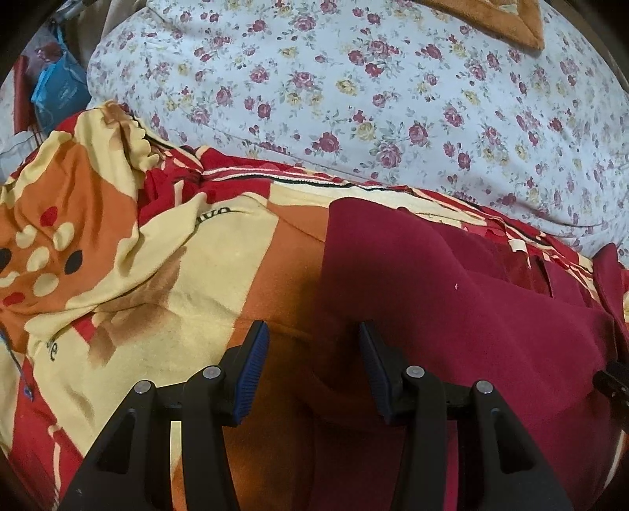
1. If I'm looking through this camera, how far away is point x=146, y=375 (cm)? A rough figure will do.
~11cm.
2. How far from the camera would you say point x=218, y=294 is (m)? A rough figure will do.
~0.15m.
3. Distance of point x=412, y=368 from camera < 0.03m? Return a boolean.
False
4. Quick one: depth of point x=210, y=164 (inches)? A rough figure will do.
~11in.
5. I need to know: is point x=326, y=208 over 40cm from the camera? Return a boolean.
False
